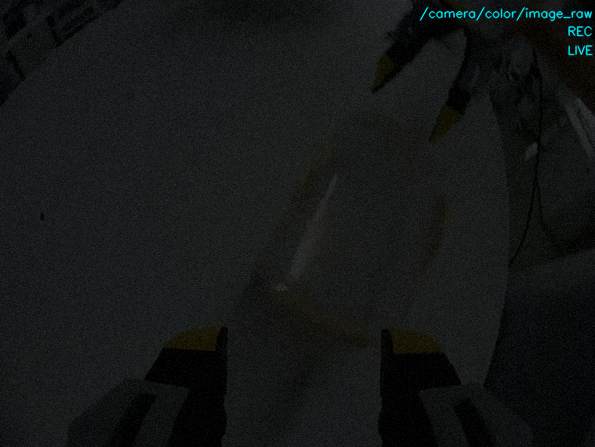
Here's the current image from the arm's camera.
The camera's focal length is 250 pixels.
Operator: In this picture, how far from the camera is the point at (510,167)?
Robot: 146.2 cm
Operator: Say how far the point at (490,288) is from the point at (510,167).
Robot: 201.7 cm
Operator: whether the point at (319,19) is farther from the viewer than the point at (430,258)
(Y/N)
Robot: Y
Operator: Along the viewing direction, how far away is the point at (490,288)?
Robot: 24.9 cm
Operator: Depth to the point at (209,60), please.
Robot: 30.8 cm
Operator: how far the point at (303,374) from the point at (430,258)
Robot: 18.2 cm
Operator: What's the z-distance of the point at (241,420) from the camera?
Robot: 15.9 cm
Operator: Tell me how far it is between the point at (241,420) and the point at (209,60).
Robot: 45.3 cm
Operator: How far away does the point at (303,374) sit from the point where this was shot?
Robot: 18.6 cm
